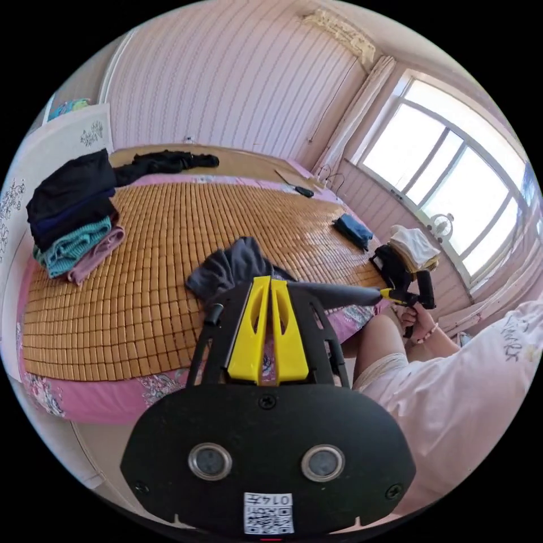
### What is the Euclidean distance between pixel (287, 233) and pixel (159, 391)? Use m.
0.78

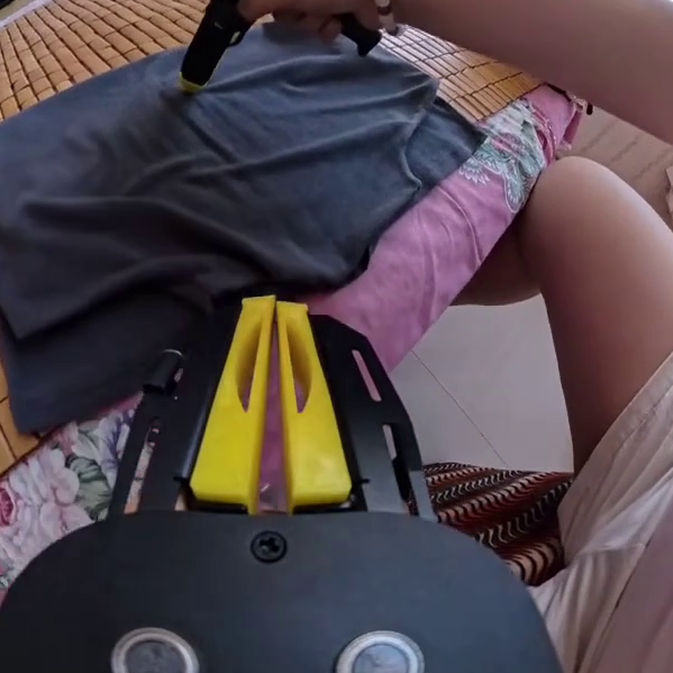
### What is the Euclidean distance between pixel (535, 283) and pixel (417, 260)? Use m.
0.28

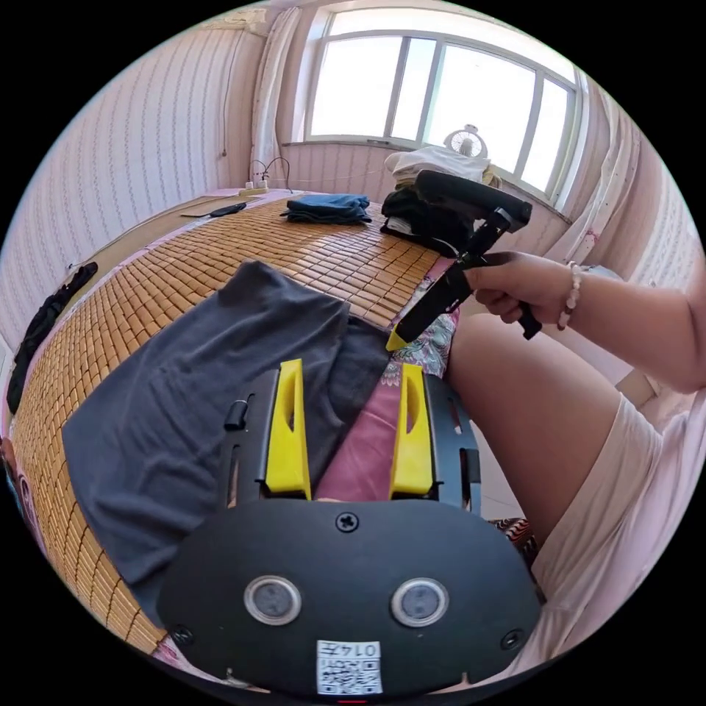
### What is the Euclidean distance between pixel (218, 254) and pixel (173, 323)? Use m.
0.29

